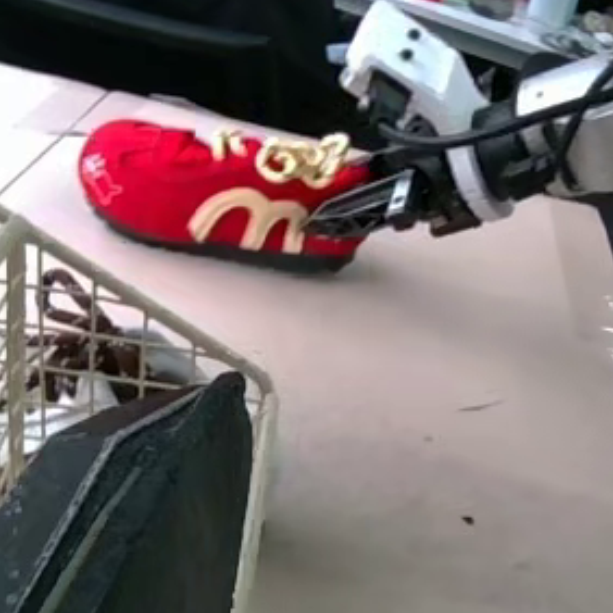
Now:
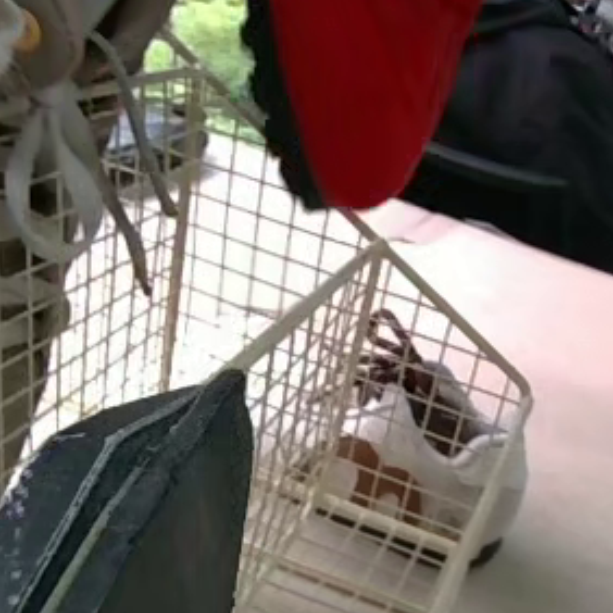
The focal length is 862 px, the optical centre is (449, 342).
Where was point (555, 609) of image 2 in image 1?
[340, 590]
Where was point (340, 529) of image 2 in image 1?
hidden
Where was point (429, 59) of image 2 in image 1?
moved
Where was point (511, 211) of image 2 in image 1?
[206, 77]
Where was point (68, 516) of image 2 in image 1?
on the gripper
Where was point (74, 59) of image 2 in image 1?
out of view
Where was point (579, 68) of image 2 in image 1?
out of view
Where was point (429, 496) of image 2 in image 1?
hidden
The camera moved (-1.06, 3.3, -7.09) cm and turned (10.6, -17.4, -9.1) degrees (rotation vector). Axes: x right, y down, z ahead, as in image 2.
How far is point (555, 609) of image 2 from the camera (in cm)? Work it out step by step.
In image 1: (340, 590)
Lens distortion: small
Corrected for the turn = (340, 590) rotated by (-10.6, 17.4, 9.1) degrees = (551, 774)
Parallax in y = 774 - 609 = 165 px
Pixels from centre = 774 - 342 = 432 px
Depth = (focal length × move down - pixels from centre × move ahead) / parallax = (862 × 3.3 - 432 × (-7.09)) / 165 = (2844.6 - (-3062.88)) / 165 = 5907.48 / 165 = 35.8 cm
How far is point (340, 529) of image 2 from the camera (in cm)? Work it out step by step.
In image 1: hidden, so can't triangulate
Depth by eye ≈ 36.5 cm
